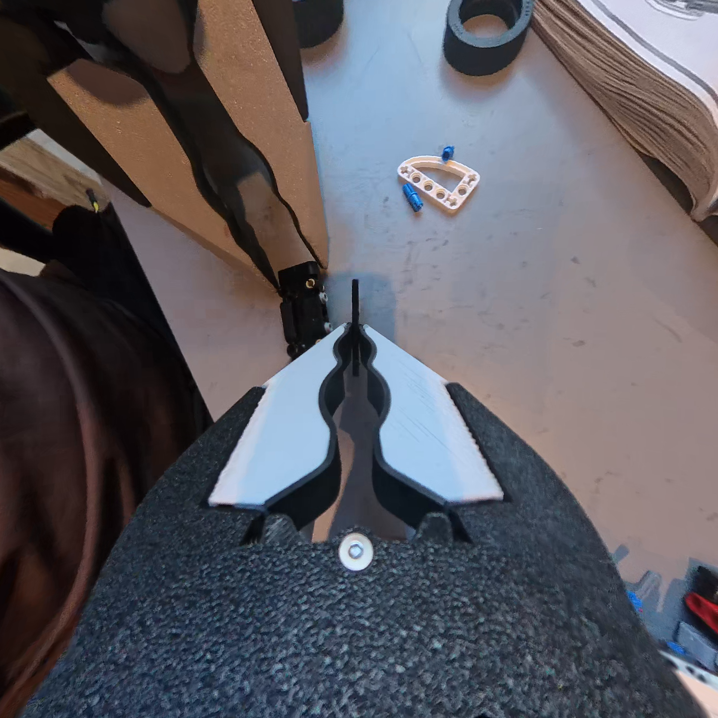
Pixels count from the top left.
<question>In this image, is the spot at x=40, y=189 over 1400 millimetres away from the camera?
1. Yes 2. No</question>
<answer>2</answer>
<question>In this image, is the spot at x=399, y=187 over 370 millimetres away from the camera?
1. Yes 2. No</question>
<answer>2</answer>
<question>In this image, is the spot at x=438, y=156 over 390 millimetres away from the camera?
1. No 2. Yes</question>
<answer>1</answer>
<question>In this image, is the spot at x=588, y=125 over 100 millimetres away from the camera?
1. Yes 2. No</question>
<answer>1</answer>
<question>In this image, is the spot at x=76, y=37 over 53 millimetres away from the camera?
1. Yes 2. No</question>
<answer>1</answer>
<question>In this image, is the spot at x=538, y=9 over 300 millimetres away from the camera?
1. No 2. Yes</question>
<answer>1</answer>
